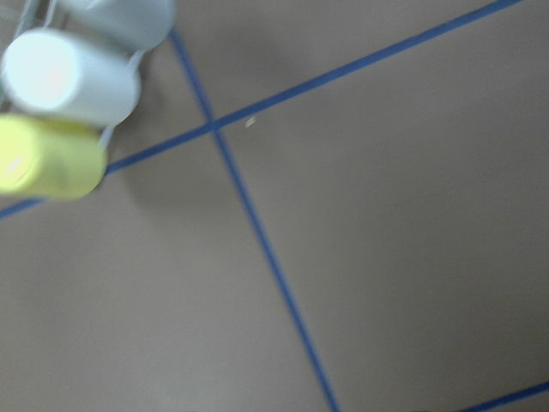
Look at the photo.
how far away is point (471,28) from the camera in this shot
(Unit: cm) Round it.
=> Roughly 40 centimeters.
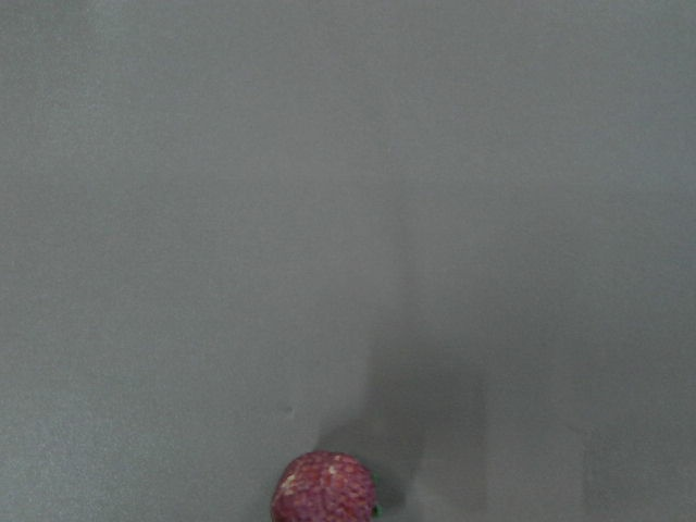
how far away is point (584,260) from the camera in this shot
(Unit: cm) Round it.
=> Roughly 16 centimeters.
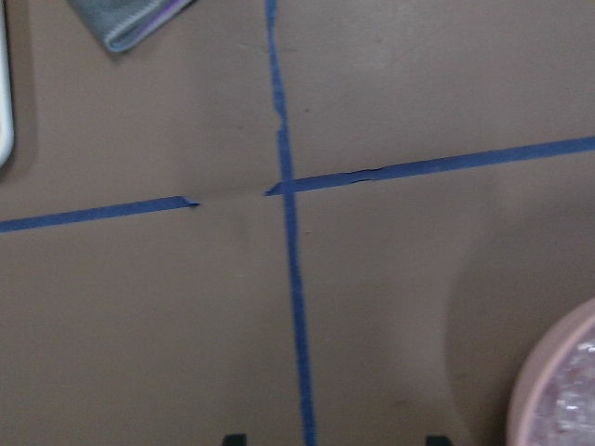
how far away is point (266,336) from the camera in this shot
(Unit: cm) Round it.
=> Roughly 33 centimeters.
